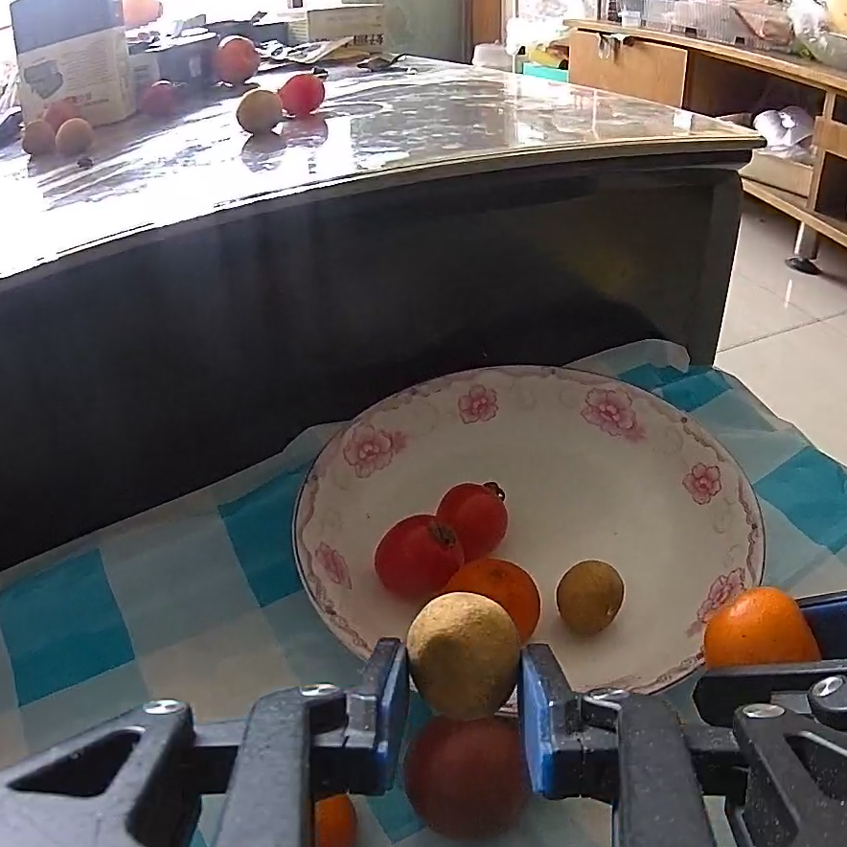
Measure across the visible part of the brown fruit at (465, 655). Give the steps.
Physical size: about 2.7 cm
Edges: (454, 593), (477, 717)
Size in the image = sqrt((477 - 454)^2 + (717 - 593)^2) = 126 px
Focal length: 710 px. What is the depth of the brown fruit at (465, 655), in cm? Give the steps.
Depth = focal length * physical size / size in the image = 710 * 2.7 / 126 = 15.2 cm
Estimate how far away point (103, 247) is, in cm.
21.3
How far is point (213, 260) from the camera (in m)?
0.24
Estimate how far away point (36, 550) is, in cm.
28.0
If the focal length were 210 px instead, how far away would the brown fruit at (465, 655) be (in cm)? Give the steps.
Depth = focal length * physical size / size in the image = 210 * 2.7 / 126 = 4.5 cm
